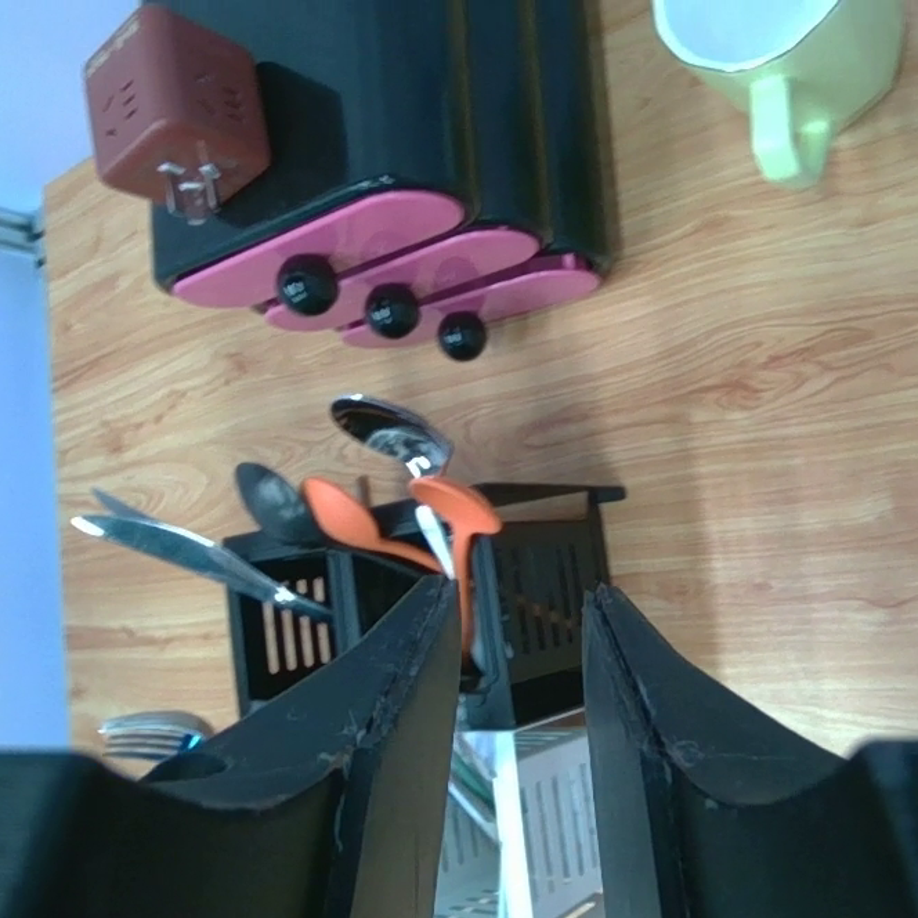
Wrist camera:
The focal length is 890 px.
In the left-right direction, the orange spoon at pixel column 340, row 513 is displaced from the claw by 76 millimetres to the left.
The along-axis distance from the fingertips to the orange spoon at pixel column 340, row 513 works out to 158 millimetres.
